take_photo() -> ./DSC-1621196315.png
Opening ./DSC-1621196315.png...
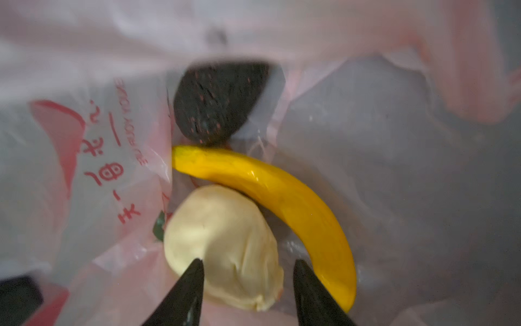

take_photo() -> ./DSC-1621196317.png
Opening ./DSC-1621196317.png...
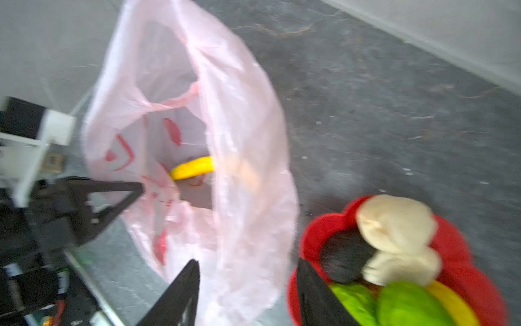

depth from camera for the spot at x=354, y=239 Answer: 26.0cm
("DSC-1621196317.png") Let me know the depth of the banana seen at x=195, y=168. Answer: 32.5cm
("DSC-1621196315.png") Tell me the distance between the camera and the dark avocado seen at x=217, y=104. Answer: 13.5cm
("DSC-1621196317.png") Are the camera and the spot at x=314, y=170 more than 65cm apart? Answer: nope
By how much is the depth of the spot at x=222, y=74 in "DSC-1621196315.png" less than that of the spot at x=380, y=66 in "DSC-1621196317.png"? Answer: 22.5cm
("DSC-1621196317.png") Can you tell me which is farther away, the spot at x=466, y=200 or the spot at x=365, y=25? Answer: the spot at x=365, y=25
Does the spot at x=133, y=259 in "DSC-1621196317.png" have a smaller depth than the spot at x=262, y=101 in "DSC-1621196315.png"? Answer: nope
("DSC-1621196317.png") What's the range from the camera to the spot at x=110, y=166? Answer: 23.1cm
